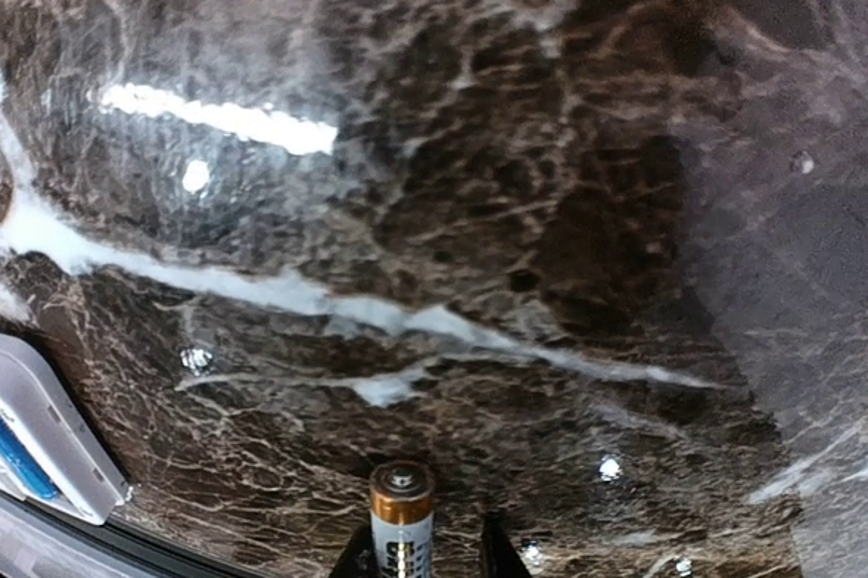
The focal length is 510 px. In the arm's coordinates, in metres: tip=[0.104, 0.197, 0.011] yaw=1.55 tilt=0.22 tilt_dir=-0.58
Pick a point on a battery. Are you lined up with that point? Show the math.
Battery: at (403, 484)
Where the gripper would land: (428, 546)
Offset right in the picture ≈ -0.004 m
Offset up in the picture ≈ 0.026 m
Picture right, in the arm's axes = (cos(yaw), sin(yaw)) = (cos(1.55), sin(1.55)) = (0.021, 1.000)
Picture up, in the arm's axes = (-sin(yaw), cos(yaw)) = (-1.000, 0.021)
Move = offset right × picture right + offset up × picture up = -0.004 × (0.021, 1.000) + 0.026 × (-1.000, 0.021) = (-0.026, -0.003) m
Goal = tip + move = (0.104, 0.197) + (-0.026, -0.003) = (0.078, 0.194) m
Distance to move = √((-0.026)² + (-0.003)²) = 0.026 m
Lined up (within 0.02 m)? 0.026 ≥ 0.02, so no
